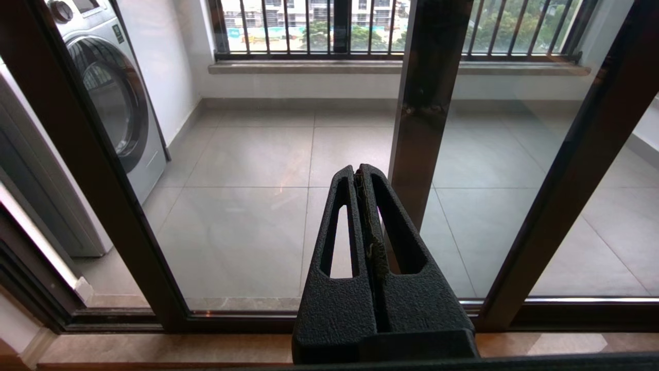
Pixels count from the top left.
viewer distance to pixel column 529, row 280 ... 70.5 cm.
